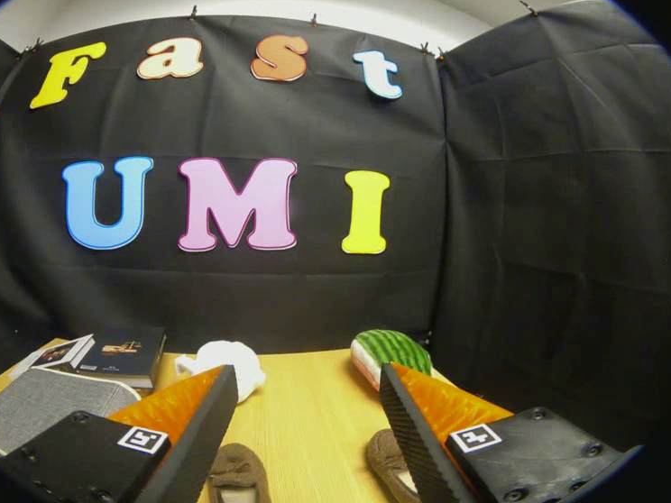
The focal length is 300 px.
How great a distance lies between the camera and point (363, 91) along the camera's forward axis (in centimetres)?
94.1

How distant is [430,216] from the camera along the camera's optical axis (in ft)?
3.539

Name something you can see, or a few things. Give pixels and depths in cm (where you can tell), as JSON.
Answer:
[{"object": "wooden table", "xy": [311, 416], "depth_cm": 49.8}, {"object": "grey fabric storage box", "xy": [44, 404]}]

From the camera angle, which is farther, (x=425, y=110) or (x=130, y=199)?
(x=425, y=110)

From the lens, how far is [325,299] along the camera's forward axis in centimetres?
96.7

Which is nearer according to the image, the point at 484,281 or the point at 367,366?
the point at 367,366

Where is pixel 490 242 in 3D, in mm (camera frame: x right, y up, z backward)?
(532, 35, -920)

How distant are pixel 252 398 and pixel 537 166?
1062mm

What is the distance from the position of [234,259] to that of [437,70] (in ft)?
4.101

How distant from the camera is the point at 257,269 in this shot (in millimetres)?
884

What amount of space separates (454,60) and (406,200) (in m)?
0.780

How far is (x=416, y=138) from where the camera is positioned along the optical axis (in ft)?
3.376

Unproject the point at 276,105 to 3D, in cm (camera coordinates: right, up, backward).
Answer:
(-18.5, 55.0, -84.4)

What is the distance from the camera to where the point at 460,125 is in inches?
39.07

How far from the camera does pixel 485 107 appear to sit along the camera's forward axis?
86.9cm

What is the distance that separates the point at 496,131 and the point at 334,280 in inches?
32.84

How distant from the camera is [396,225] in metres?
1.031

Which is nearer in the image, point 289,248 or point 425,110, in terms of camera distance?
point 289,248
